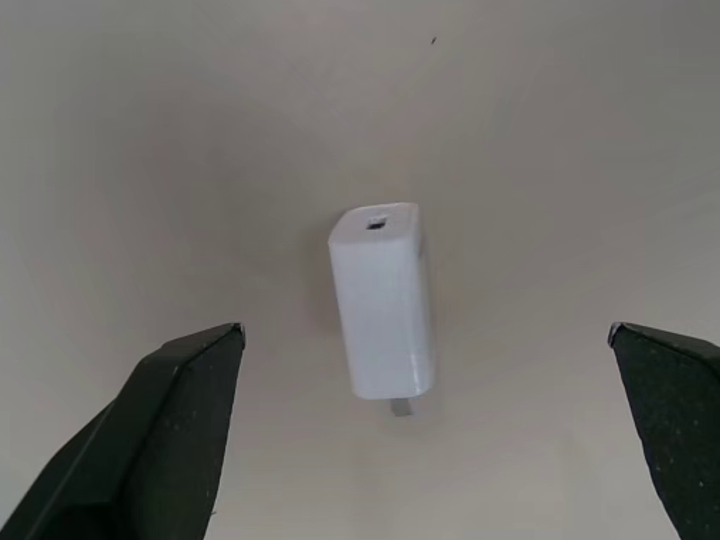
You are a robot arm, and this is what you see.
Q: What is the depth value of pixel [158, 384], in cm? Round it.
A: 7 centimetres.
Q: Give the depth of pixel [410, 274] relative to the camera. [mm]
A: 134 millimetres.
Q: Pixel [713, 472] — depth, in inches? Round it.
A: 3 inches.
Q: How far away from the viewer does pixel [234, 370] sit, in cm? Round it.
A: 10 centimetres.
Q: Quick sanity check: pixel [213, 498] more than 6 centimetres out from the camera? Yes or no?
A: Yes.
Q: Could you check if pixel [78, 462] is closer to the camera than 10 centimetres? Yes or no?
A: Yes.
